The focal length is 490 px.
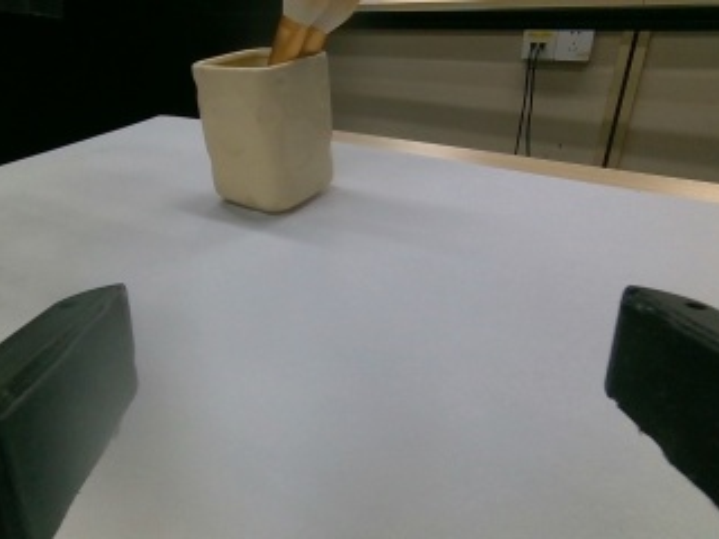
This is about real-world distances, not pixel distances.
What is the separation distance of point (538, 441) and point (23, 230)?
1.286ft

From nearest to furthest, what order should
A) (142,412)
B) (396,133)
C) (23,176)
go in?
(142,412) → (23,176) → (396,133)

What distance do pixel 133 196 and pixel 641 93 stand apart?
1335 millimetres

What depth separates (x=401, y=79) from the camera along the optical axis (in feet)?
5.207

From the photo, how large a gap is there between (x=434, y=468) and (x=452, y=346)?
0.071 metres

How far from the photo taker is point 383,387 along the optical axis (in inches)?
8.65

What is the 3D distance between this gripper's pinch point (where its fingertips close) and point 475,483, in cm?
10.5

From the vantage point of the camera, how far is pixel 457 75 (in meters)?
1.491

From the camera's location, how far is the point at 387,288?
287 millimetres

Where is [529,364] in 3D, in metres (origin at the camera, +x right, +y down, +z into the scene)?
(0.077, 0.044, 0.230)

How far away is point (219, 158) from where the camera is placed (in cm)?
37.1

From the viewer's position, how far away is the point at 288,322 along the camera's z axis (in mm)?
261

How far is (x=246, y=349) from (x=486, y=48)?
1416 mm

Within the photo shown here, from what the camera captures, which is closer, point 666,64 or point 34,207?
point 34,207

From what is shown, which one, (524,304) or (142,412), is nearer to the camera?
(142,412)

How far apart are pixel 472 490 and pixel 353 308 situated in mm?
118

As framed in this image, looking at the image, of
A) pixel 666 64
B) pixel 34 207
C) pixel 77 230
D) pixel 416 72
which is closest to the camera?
pixel 77 230

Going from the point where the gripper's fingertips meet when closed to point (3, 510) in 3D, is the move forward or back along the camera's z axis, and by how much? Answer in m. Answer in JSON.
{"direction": "back", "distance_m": 0.059}

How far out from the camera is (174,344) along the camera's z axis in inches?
9.73

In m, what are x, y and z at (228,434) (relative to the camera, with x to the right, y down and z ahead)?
(-0.054, 0.068, 0.198)

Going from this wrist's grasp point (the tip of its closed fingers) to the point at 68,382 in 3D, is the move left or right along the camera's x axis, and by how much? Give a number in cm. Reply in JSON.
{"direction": "left", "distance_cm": 4.1}

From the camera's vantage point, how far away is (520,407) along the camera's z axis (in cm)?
20.9

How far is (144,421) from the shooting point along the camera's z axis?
0.670 ft

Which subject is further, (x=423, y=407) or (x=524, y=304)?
(x=524, y=304)

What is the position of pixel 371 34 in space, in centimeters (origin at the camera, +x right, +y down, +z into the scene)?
(3.8, -75.3, 156.6)

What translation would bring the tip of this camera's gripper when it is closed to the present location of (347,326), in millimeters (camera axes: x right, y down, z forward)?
(-8, 24, 145)

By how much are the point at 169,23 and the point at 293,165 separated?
105.5cm
